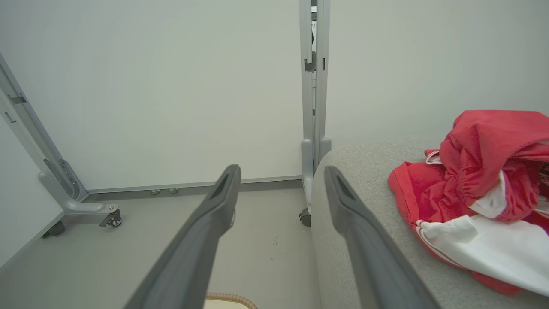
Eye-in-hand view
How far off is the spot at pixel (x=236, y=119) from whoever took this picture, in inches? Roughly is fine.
Looks like 30 inches.
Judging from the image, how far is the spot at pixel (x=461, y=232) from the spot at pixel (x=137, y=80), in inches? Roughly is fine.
About 35 inches apart.
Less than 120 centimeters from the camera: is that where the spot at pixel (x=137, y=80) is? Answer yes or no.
Yes
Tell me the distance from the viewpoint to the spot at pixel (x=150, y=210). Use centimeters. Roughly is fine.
Its depth is about 92 centimeters.
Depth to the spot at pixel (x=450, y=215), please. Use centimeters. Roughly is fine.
Depth: 24 centimeters.
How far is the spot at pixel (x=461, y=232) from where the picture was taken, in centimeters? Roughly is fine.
Close to 18 centimeters.
